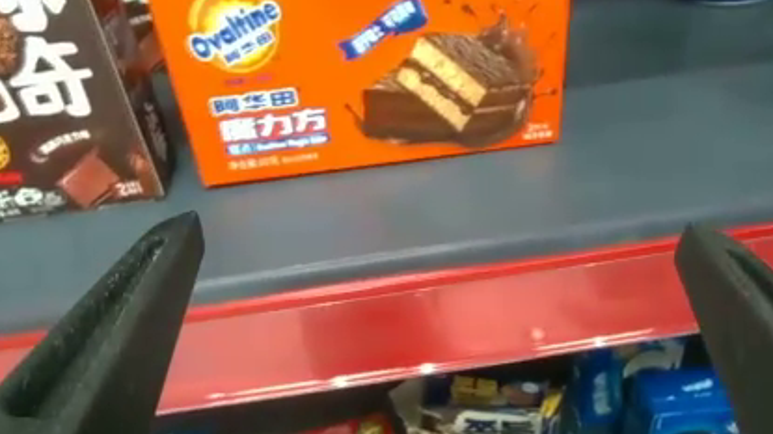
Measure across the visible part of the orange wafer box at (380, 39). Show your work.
Actual size ~ 17.0 cm
Edges: (169, 67), (566, 16)
Size in pixels = sqrt((566 - 169)**2 + (67 - 16)**2) = 400 px
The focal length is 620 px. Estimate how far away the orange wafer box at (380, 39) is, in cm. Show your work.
Distance = focal length * actual size / size in pixels = 620 * 17.0 / 400 = 26.4 cm
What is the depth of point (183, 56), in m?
0.253
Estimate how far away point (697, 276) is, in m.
0.116
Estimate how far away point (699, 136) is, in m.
0.301
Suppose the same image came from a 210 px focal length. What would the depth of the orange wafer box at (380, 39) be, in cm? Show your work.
Distance = focal length * actual size / size in pixels = 210 * 17.0 / 400 = 8.9 cm
